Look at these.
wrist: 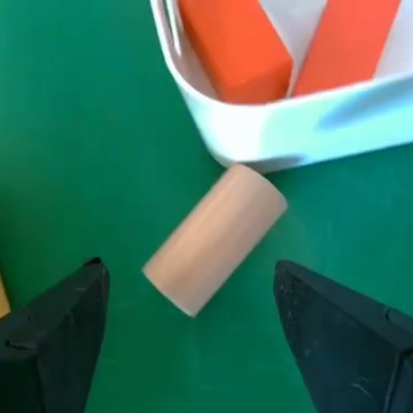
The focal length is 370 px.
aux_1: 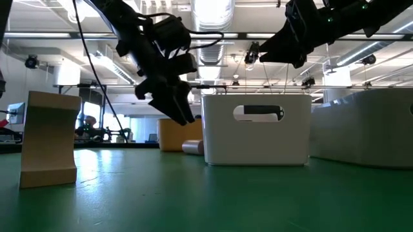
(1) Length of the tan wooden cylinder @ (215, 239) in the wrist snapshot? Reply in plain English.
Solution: around 67 mm
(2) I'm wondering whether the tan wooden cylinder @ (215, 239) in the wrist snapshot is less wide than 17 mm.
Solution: Nope.
